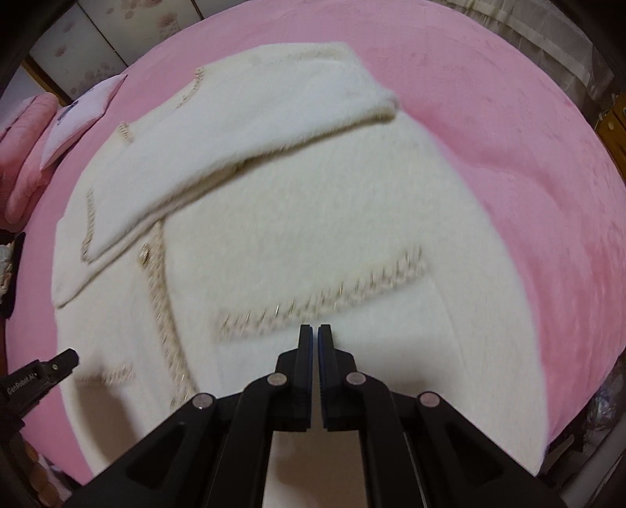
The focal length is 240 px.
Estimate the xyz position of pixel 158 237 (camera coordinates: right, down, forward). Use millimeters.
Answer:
(-155, -31, 203)

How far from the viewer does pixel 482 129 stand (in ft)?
0.56

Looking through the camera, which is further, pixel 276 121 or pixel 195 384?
pixel 276 121

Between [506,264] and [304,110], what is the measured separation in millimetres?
231

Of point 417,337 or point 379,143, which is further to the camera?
point 379,143

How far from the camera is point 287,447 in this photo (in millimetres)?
130

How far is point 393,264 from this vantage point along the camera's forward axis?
0.15 metres

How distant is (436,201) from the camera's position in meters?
0.16

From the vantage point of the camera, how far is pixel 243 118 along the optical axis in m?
0.23

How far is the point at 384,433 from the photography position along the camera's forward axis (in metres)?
0.05

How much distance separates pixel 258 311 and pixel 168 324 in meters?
0.09

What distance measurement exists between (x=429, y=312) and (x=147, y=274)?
245mm

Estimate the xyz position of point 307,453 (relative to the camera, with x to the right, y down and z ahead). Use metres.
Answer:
(-0.005, 0.124, 0.126)

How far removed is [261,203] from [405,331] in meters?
0.14

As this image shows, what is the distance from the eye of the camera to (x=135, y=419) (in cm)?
16.1

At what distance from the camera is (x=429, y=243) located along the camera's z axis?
153 millimetres

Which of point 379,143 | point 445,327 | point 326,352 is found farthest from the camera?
point 379,143

